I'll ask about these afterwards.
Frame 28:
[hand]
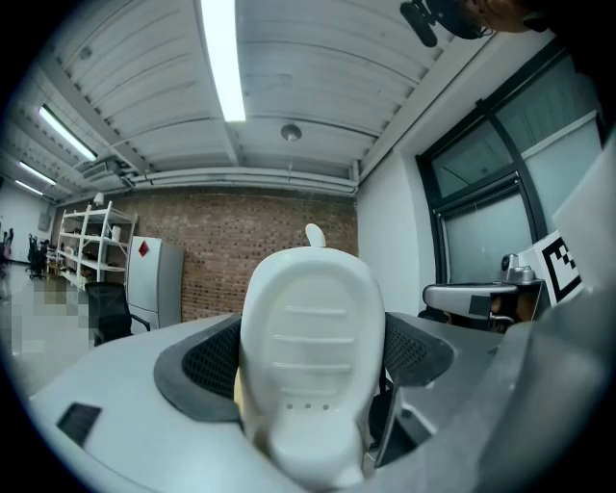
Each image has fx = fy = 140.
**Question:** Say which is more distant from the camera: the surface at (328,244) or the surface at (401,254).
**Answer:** the surface at (328,244)

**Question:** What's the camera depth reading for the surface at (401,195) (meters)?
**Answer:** 1.32 metres

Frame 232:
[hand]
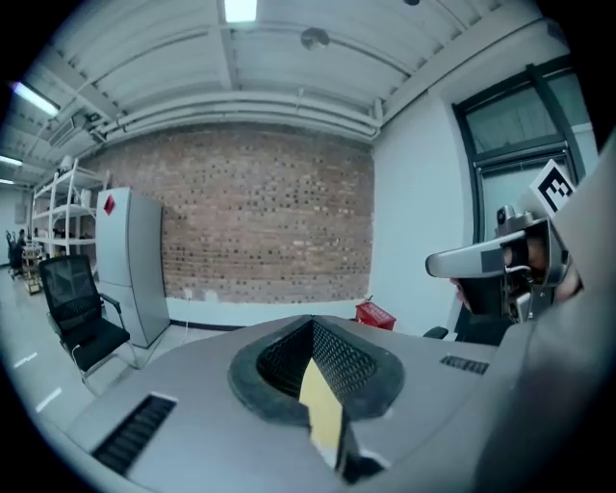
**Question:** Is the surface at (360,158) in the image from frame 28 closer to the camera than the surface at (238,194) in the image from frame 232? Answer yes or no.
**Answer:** no

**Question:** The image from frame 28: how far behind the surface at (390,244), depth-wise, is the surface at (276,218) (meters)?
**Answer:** 0.54 metres

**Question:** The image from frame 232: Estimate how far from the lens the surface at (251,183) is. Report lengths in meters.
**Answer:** 1.42 metres

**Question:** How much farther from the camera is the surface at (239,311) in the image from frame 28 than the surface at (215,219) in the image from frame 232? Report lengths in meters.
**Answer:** 0.36 metres

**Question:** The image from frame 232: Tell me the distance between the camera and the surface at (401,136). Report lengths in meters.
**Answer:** 1.23 metres

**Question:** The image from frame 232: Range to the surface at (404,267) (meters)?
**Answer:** 1.33 metres

